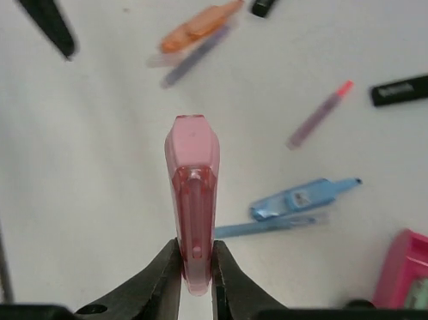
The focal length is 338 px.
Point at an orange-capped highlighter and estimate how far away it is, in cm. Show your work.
Pixel: (422, 86)
Edge pixels: (421, 76), (425, 98)
Apparent span = √((425 − 421)² + (98 − 76)²) = 22 px
Physical span ≈ 2.5 cm
Depth = focal length × physical span / apparent span = 338 × 2.5 / 22 = 38.4 cm
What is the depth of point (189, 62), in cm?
39.1
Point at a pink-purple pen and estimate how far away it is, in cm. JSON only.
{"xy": [319, 114], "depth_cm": 36.7}
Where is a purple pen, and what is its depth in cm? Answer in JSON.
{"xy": [194, 56], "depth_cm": 39.2}
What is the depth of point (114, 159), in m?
0.373
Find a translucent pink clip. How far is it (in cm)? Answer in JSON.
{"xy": [193, 176], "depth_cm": 8.6}
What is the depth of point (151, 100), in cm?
38.7
